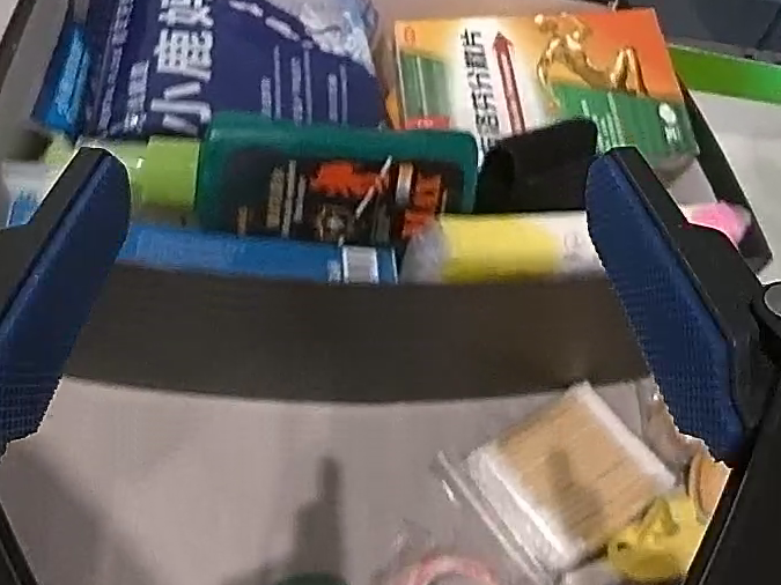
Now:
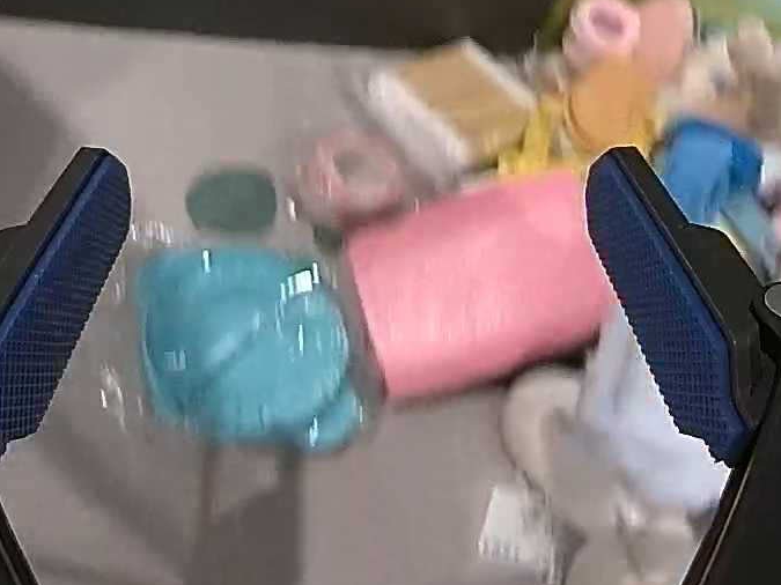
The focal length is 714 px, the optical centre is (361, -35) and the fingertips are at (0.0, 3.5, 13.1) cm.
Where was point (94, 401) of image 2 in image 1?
out of view
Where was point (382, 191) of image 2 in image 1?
out of view
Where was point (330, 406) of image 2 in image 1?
out of view
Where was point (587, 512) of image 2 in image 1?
out of view
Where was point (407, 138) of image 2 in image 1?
[509, 533]
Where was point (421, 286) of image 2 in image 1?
out of view
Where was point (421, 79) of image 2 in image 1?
[528, 448]
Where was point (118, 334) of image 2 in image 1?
out of view
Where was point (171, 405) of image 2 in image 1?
out of view
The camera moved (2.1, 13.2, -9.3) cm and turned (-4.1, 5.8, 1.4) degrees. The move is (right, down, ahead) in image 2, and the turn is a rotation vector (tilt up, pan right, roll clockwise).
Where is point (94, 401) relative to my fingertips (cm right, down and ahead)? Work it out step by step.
In image 1: out of view, so can't triangulate
Depth ≈ 20.4 cm
Right of the camera ≈ -9.4 cm
Down from the camera ≈ 15.3 cm
Offset = (right, down, depth) - fingertips = (-9.4, 15.3, 20.4) - (0.0, 3.5, 13.1) = (-9.4, 11.8, 7.3) cm
Between the fingers? no
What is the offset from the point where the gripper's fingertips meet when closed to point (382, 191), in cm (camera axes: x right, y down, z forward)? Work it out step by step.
In image 1: out of view, so can't triangulate
Depth ≈ 29.3 cm
Right of the camera ≈ 0.9 cm
Down from the camera ≈ 9.6 cm
Offset = (right, down, depth) - fingertips = (0.9, 9.6, 29.3) - (0.0, 3.5, 13.1) = (0.9, 6.1, 16.2) cm
Between the fingers? no
